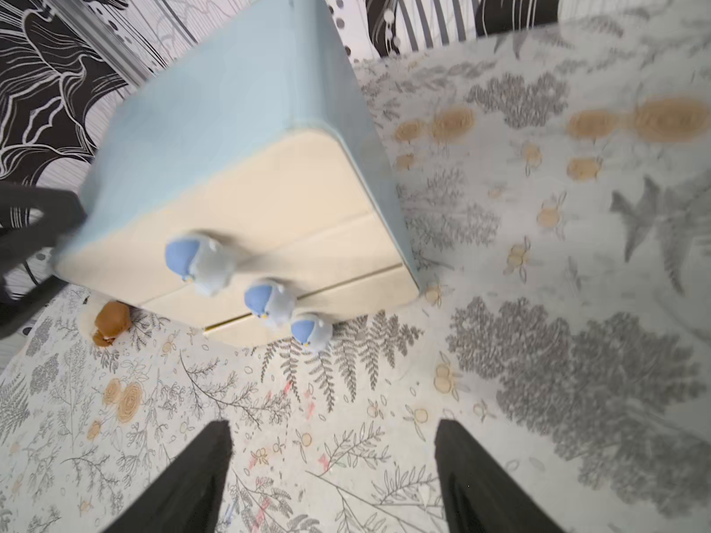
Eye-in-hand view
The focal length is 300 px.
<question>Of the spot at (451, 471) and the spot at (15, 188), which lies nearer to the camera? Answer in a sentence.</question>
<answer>Of the spot at (451, 471) and the spot at (15, 188), the lower depth value goes to the spot at (451, 471).</answer>
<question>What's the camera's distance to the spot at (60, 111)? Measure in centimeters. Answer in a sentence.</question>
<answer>From the viewpoint of this photo, the spot at (60, 111) is 50.9 centimeters away.</answer>
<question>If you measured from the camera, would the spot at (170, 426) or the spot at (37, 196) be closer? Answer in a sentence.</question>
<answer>Comparing how far the spot at (170, 426) and the spot at (37, 196) are from the camera, the nearer is the spot at (37, 196).</answer>
